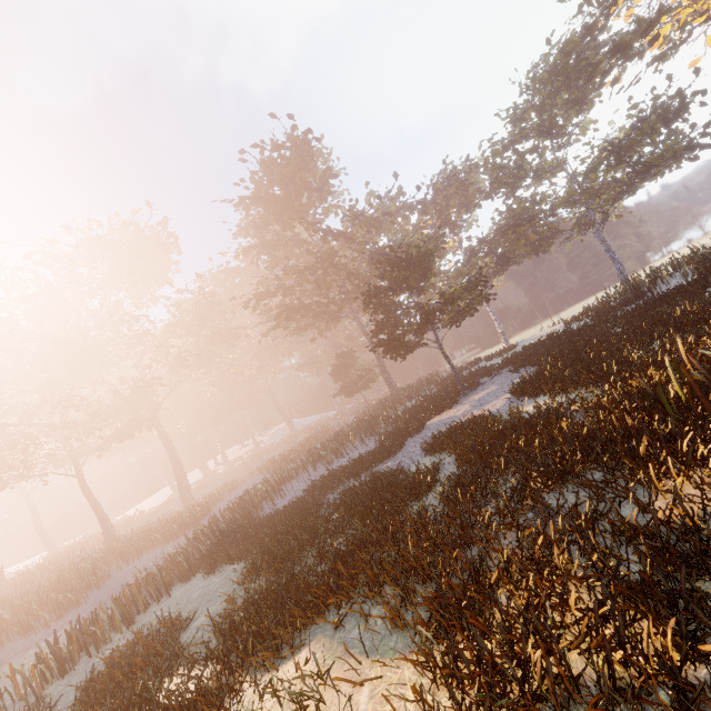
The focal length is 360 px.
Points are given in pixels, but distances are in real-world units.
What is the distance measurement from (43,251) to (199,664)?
1780 inches

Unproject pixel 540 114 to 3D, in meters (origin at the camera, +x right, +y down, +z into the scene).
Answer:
(14.12, -18.36, 27.14)

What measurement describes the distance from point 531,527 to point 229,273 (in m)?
58.0

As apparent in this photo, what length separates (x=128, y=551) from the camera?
26703 mm

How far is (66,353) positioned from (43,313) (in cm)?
1088

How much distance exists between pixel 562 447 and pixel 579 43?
99.7 feet

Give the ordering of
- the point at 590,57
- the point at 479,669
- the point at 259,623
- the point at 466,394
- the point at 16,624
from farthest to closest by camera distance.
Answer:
1. the point at 590,57
2. the point at 16,624
3. the point at 466,394
4. the point at 259,623
5. the point at 479,669

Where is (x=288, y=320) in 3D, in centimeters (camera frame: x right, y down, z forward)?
(-525, -273, 2775)

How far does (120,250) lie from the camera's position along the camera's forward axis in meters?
41.1

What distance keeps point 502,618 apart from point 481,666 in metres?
0.51

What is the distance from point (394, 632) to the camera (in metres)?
4.71

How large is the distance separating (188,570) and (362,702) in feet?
42.5

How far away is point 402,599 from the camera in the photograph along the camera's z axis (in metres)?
4.92

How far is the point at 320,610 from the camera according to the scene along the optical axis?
19.1ft

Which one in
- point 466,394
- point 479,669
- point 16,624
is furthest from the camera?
point 16,624

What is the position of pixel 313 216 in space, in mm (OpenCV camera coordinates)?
(-3977, -13310, 33938)

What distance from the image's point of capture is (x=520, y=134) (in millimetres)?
27812

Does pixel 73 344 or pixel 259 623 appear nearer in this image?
pixel 259 623

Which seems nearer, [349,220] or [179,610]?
[179,610]

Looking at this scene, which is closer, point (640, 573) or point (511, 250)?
point (640, 573)

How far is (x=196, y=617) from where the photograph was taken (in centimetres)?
905

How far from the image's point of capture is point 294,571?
7.84 metres

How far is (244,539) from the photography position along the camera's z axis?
12.9m
